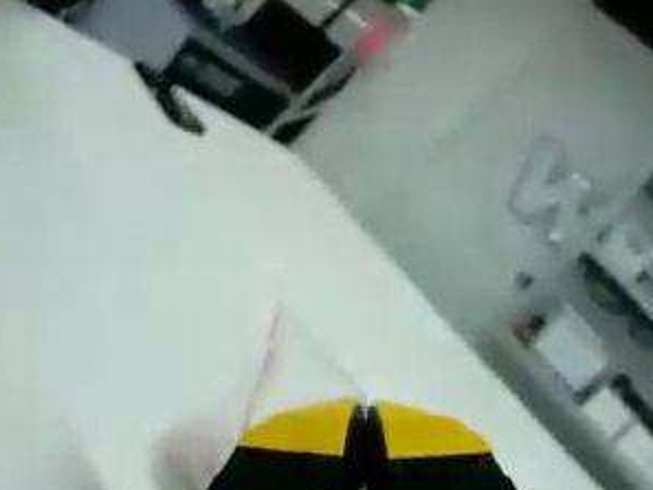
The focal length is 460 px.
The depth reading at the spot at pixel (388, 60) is 2.82 metres.
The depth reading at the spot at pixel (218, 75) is 2.34 metres.
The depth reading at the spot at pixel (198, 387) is 0.30 metres.
